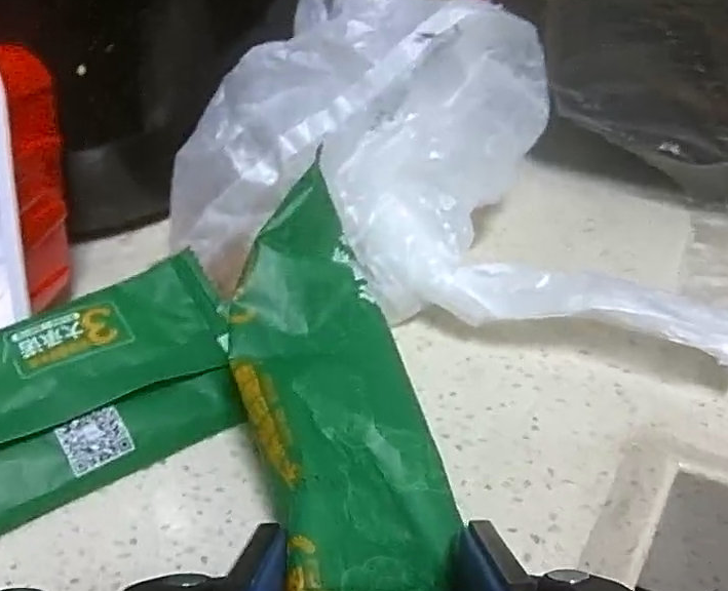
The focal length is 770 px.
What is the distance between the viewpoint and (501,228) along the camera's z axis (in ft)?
1.014

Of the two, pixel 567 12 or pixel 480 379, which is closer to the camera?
pixel 480 379

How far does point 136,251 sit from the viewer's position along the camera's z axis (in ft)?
0.981

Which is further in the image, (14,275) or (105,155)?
(105,155)

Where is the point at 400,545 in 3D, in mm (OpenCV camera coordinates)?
(7, 46, 138)

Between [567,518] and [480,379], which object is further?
[480,379]

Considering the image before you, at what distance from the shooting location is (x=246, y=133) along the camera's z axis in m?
0.252

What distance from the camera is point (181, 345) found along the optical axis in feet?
0.687

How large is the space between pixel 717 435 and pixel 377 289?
11.4 cm

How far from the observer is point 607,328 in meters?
0.246

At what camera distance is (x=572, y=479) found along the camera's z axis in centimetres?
18.8

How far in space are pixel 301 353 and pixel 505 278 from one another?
0.096 m

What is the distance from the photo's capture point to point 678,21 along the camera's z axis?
0.945 feet

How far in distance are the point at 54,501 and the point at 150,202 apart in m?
0.161

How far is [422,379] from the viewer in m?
0.226

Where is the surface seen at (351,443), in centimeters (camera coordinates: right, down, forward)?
(-0.3, 3.0, 15.6)

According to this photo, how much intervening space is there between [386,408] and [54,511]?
0.298ft

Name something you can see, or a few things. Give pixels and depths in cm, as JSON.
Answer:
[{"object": "green wrapper", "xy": [356, 464], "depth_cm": 15.2}]
